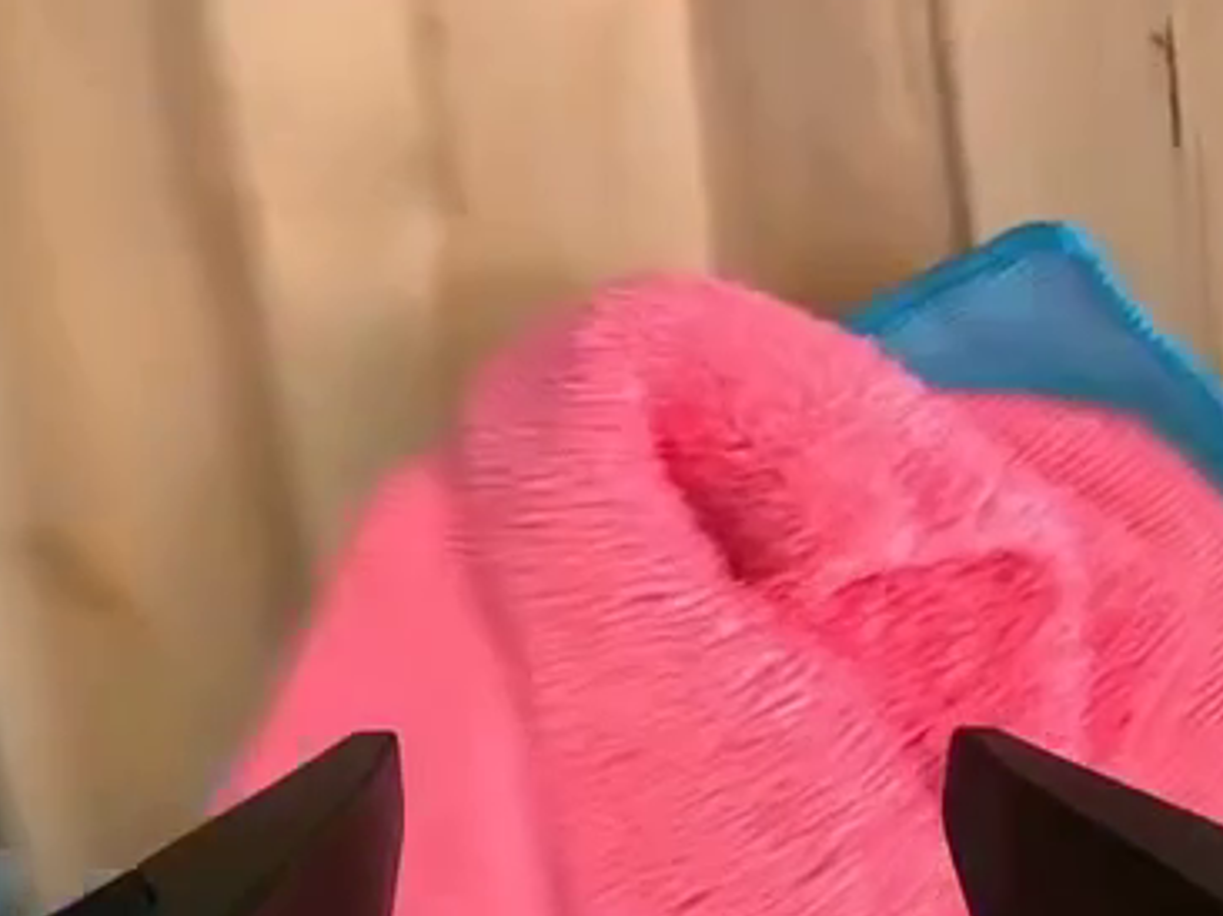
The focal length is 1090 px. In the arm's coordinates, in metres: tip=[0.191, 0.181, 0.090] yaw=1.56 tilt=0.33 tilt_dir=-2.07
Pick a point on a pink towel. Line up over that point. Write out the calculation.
Pink towel: pixel (833, 660)
Spot straight below the gripper: (751, 661)
Offset right in the picture ≈ 0.011 m
Offset up in the picture ≈ -0.001 m
Picture right, in the arm's axes = (cos(yaw), sin(yaw)) = (cos(1.56), sin(1.56)) = (0.011, 1.000)
Picture up, in the arm's axes = (-sin(yaw), cos(yaw)) = (-1.000, 0.011)
Move = offset right × picture right + offset up × picture up = 0.011 × (0.011, 1.000) + (-0.001) × (-1.000, 0.011) = (0.001, 0.011) m
Target = tip + move = (0.191, 0.181) + (0.001, 0.011) = (0.192, 0.192) m
Length of the move = √(0.001² + 0.011²) = 0.011 m
Lined up to begin with (within 0.02 m)? 0.011 < 0.02, so yes
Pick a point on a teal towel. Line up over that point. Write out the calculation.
Teal towel: pixel (1067, 269)
Spot straight below the gripper: (751, 661)
Offset right in the picture ≈ 0.041 m
Offset up in the picture ≈ 0.054 m
Picture right, in the arm's axes = (cos(yaw), sin(yaw)) = (cos(1.56), sin(1.56)) = (0.011, 1.000)
Picture up, in the arm's axes = (-sin(yaw), cos(yaw)) = (-1.000, 0.011)
Move = offset right × picture right + offset up × picture up = 0.041 × (0.011, 1.000) + 0.054 × (-1.000, 0.011) = (-0.054, 0.042) m
Target = tip + move = (0.191, 0.181) + (-0.054, 0.042) = (0.137, 0.223) m
Length of the move = √((-0.054)² + 0.042²) = 0.068 m
Lined up to begin with (within 0.02 m)? 0.068 ≥ 0.02, so no
